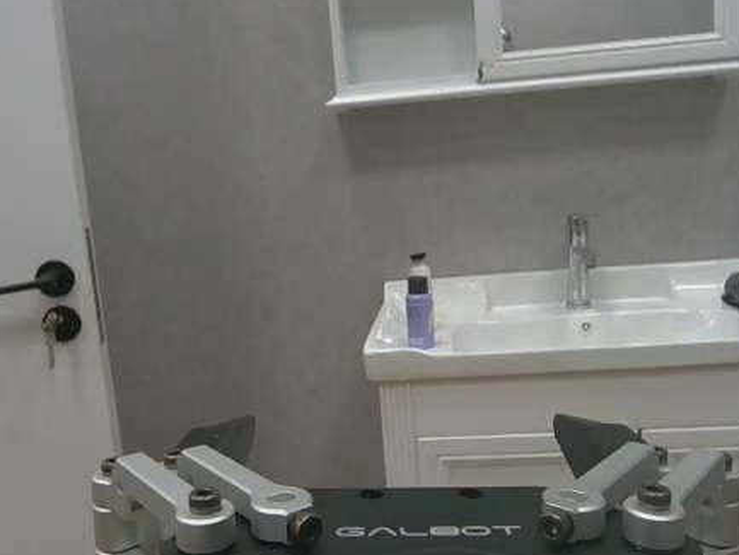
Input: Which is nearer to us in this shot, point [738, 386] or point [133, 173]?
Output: point [738, 386]
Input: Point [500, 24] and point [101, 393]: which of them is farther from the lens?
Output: point [500, 24]
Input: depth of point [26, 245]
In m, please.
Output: 0.94
